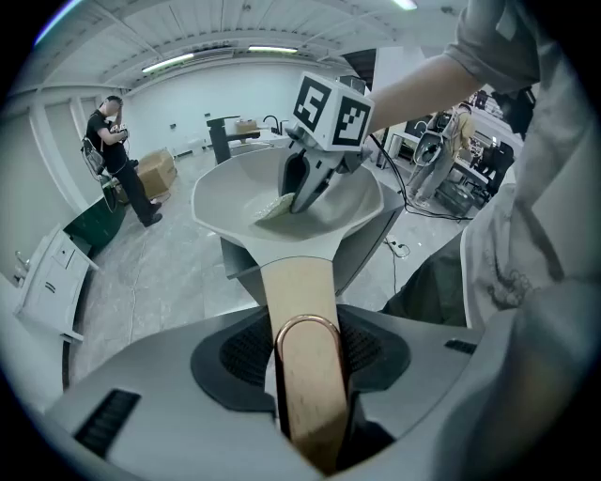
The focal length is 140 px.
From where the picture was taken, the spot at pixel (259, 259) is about 111 millimeters away.
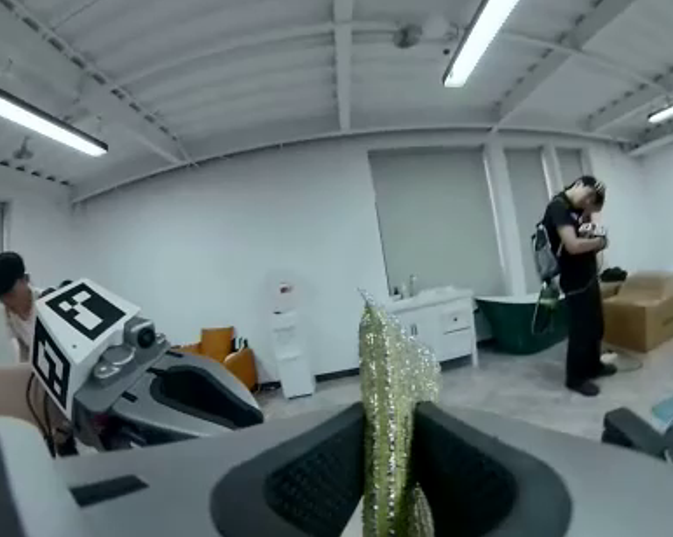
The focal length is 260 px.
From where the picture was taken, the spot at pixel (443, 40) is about 1634 millimeters away.
